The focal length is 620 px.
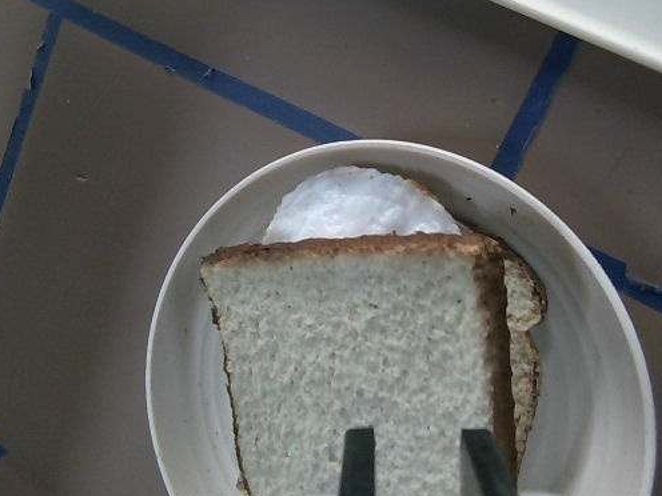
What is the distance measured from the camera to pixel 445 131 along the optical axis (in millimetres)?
234

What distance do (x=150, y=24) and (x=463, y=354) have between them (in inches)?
8.33

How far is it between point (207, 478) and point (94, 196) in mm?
147

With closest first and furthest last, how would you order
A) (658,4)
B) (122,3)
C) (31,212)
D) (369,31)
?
(658,4)
(369,31)
(122,3)
(31,212)

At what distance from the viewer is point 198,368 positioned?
0.274 metres

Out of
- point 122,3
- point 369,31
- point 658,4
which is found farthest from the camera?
point 122,3

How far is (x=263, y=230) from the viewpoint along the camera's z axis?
25.3 cm

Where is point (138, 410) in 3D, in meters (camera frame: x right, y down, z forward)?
(-0.094, 0.079, 0.310)

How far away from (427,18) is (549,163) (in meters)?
0.073

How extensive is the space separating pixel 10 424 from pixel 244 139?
214mm

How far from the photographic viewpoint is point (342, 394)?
215 millimetres

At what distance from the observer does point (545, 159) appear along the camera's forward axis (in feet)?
0.715

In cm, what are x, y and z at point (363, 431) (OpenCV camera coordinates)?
(0.9, 4.8, 16.2)

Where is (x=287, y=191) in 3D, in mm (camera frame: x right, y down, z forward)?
(-17, -22, 242)

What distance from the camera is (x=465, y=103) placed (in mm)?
230

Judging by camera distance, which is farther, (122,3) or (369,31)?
(122,3)

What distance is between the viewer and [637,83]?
0.666ft

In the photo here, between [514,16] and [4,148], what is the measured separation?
27.1 centimetres

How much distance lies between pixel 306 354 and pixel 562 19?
0.478 feet

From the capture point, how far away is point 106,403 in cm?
31.9

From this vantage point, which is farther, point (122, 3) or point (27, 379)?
point (27, 379)

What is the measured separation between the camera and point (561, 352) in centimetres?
20.7

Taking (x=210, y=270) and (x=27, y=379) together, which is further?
(x=27, y=379)
